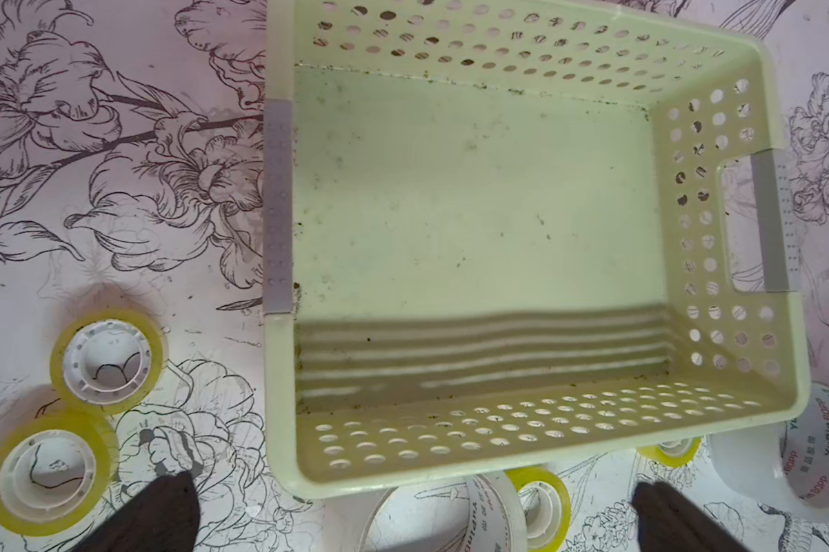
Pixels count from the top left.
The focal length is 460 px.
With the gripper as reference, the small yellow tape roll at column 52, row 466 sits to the left.
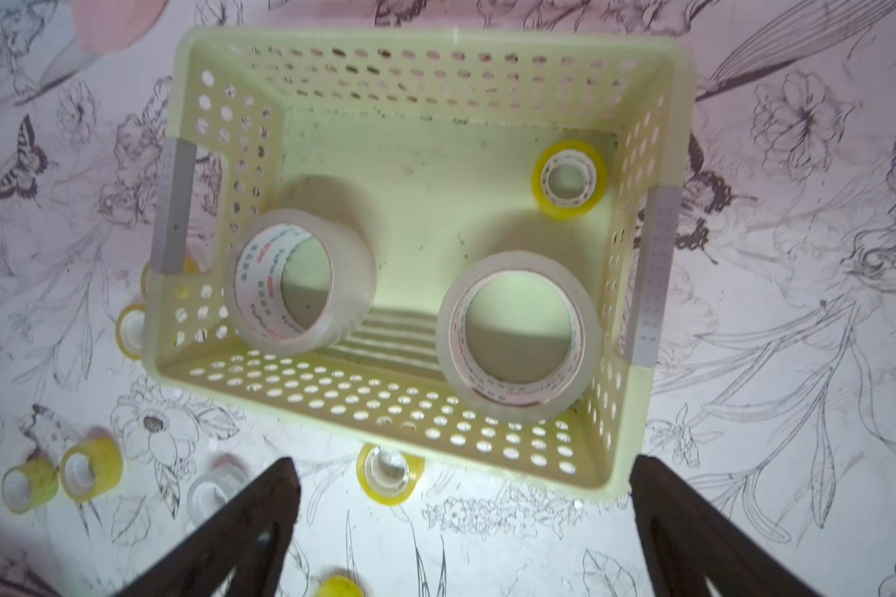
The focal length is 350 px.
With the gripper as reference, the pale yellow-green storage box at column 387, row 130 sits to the left.
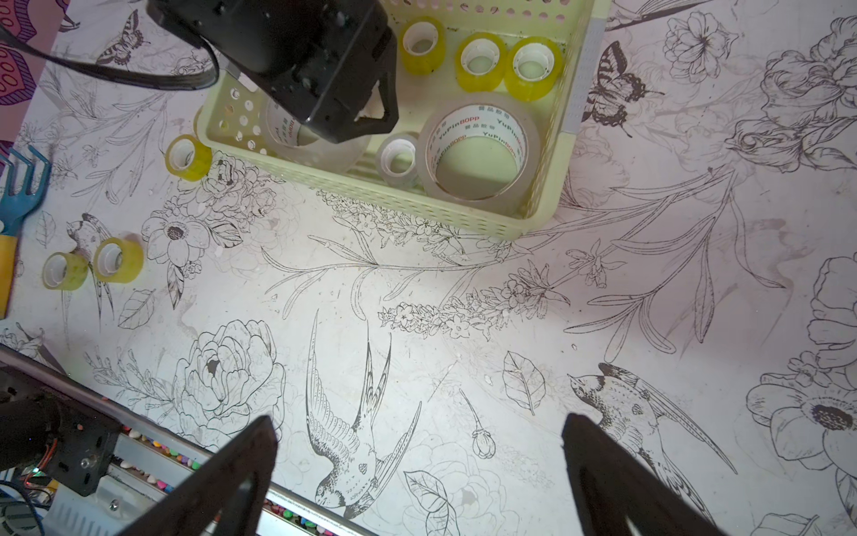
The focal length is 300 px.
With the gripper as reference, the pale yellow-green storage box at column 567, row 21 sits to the right.
